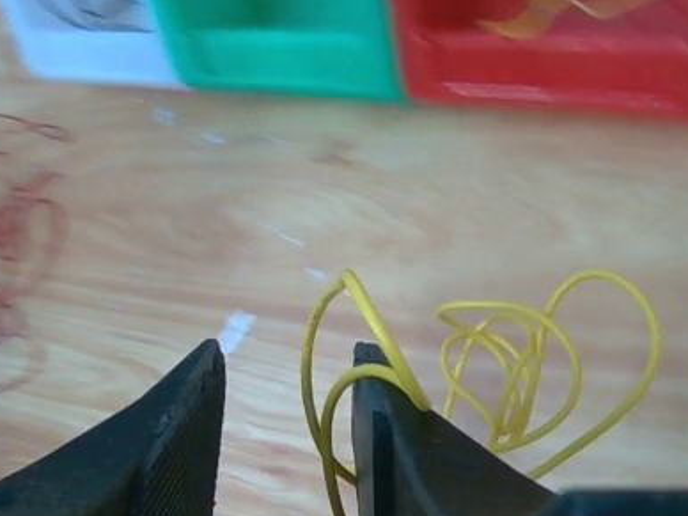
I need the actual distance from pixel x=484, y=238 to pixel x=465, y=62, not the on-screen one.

Close to 7 cm.

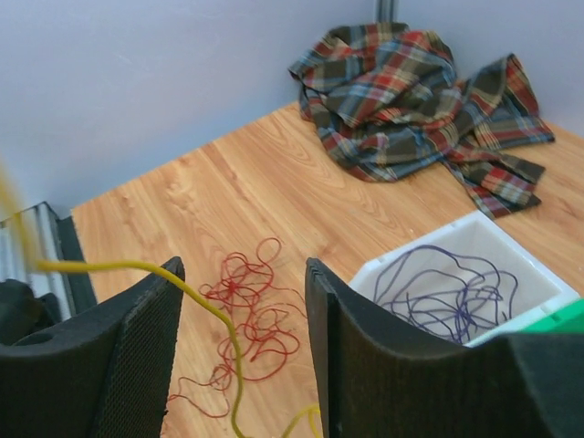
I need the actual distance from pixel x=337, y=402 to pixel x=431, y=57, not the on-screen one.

Close to 68 cm.

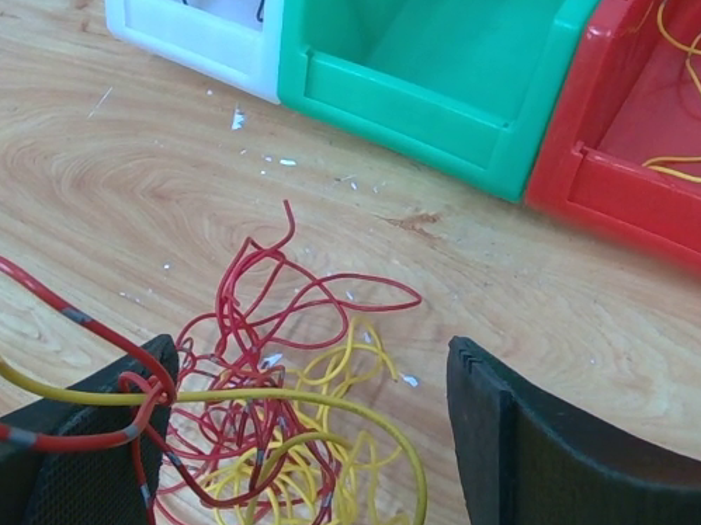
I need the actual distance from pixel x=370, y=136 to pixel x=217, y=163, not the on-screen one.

Close to 9 cm.

